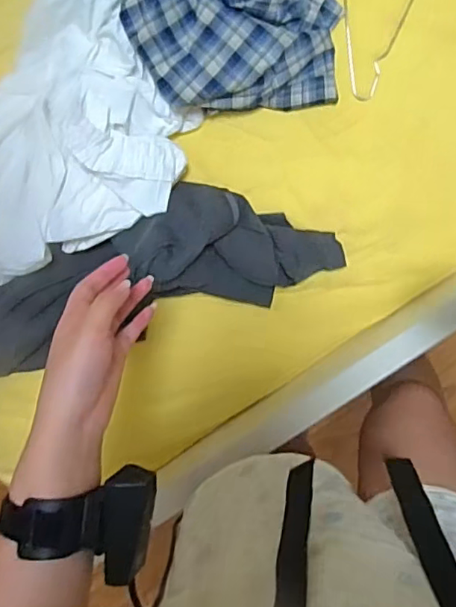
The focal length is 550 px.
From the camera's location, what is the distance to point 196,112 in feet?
2.37

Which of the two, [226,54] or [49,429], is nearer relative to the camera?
[49,429]

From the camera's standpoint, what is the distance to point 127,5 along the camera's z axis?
0.63 metres

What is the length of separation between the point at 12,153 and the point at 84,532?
19.21 inches

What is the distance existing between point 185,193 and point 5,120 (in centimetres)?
25.6

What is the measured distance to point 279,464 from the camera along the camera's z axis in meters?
0.69

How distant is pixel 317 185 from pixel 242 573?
0.45 meters

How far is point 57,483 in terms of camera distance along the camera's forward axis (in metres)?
0.41

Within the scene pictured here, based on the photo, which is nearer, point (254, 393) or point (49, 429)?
point (49, 429)

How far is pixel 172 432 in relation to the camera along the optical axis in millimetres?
838

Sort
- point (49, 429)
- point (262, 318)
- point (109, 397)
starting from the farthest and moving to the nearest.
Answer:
point (262, 318), point (109, 397), point (49, 429)

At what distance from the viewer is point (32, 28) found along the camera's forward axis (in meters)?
0.68

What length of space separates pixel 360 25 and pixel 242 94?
194mm

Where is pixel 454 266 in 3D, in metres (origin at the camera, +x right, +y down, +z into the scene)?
(0.312, -0.054, 0.748)

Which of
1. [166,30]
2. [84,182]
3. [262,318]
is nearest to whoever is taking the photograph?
[166,30]

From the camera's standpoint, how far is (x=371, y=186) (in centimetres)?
74.0

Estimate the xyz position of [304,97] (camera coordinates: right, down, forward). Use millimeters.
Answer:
(103, -277, 700)

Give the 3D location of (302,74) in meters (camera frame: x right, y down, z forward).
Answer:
(0.099, -0.304, 0.686)

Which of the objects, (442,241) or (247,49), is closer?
(247,49)

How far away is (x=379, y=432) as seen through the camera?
2.729ft

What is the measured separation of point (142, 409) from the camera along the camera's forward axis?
2.720ft

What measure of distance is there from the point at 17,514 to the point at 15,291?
1.439 feet

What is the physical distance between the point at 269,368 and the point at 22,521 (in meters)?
0.46
